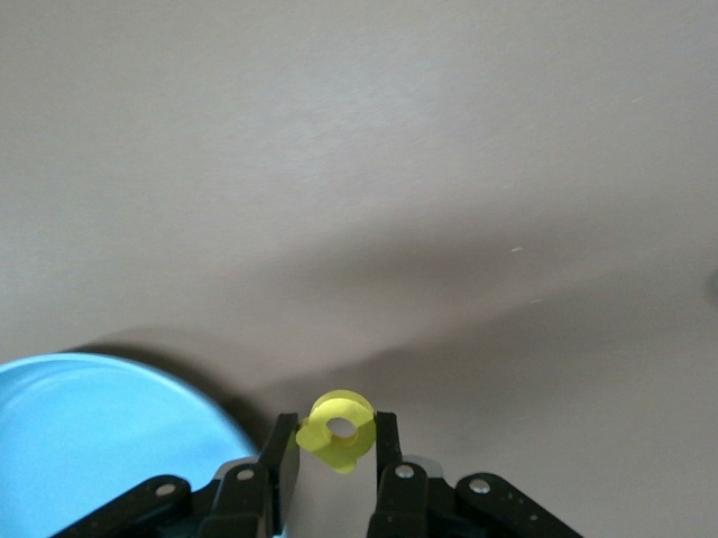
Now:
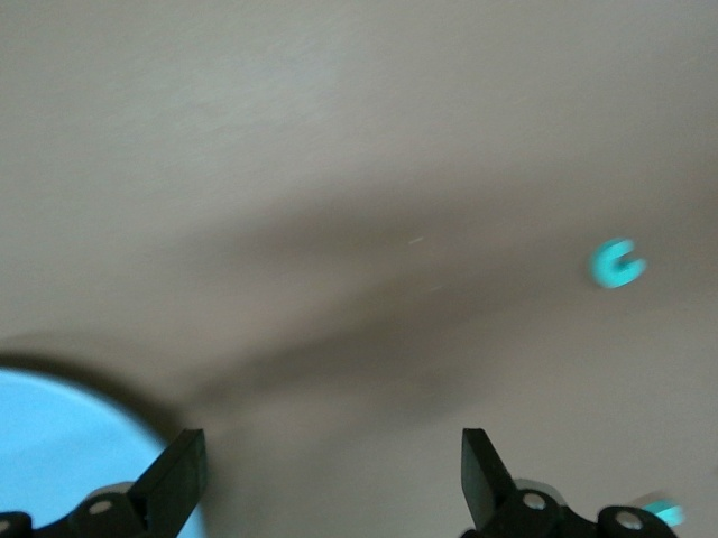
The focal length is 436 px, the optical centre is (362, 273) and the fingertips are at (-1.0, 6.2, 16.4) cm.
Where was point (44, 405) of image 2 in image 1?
[150, 394]
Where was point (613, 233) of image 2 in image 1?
out of view
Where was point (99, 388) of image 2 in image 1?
[193, 382]
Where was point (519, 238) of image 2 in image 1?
[630, 255]
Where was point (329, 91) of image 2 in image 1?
[430, 97]
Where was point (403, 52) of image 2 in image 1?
[508, 55]
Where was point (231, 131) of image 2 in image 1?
[333, 138]
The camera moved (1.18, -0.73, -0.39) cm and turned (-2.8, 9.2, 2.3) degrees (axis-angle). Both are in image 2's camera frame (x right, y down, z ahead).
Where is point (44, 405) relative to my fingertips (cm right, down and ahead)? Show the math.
Match in image 1: (150, 394)
Lens distortion: small, but the parallax is too slight for a reliable depth
Estimated depth ~ 22.0 cm
Right of the camera ~ -16.3 cm
Down from the camera ~ 6.7 cm
Offset = (right, down, depth) - fingertips = (-16.3, 6.7, 22.0) - (-1.0, 6.2, 16.4) = (-15.3, 0.5, 5.6) cm
Between the fingers? no
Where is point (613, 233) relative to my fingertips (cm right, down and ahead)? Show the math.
Match in image 1: out of view, so can't triangulate
Estimated depth ~ 23.9 cm
Right of the camera = (x - centre x) * depth / focal length = (613 - 362) * 23.9 / 436 = 13.8 cm
Down from the camera = (y - centre y) * depth / focal length = (233 - 273) * 23.9 / 436 = -2.2 cm
Offset = (right, down, depth) - fingertips = (13.8, -2.2, 23.9) - (-1.0, 6.2, 16.4) = (14.8, -8.4, 7.5) cm
Between the fingers? no
